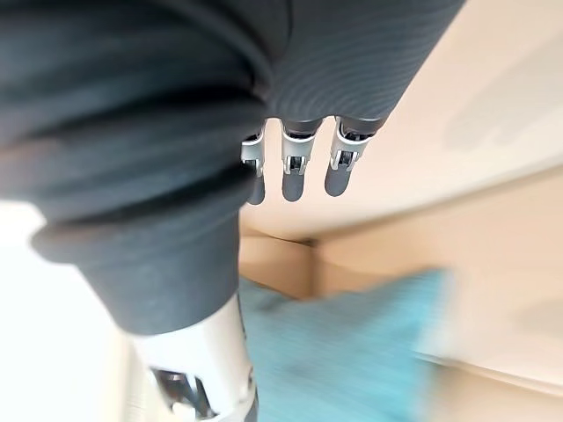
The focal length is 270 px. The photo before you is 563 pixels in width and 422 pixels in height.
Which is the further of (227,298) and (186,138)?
(227,298)

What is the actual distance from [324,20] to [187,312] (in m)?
0.069

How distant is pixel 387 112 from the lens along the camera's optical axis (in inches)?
3.46

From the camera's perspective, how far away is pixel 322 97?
74 mm

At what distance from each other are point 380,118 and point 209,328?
0.277ft

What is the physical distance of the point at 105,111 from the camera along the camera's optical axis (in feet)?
0.136

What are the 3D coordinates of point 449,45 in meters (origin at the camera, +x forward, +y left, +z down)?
(0.144, -0.097, -0.097)

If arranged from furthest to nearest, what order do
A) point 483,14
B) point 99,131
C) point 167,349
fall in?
point 483,14 > point 167,349 > point 99,131

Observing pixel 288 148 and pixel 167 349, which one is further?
pixel 288 148

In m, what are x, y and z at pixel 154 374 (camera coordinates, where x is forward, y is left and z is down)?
(0.071, 0.032, 0.041)

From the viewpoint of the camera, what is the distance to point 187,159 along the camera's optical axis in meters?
0.050

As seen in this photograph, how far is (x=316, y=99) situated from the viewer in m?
0.076

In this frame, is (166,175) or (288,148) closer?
(166,175)

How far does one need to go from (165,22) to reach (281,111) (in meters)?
0.048

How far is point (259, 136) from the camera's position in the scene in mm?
135

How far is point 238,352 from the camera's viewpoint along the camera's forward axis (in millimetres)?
76

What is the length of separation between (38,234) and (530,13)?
0.705 ft

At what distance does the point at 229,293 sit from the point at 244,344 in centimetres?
2.2

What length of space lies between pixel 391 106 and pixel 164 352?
3.84 inches

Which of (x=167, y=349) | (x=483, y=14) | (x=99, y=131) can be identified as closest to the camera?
(x=99, y=131)

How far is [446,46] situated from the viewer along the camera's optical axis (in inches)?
5.72

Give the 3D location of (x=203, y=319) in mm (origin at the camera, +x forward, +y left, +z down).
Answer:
(65, 17, 24)

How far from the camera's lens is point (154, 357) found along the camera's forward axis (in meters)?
0.067
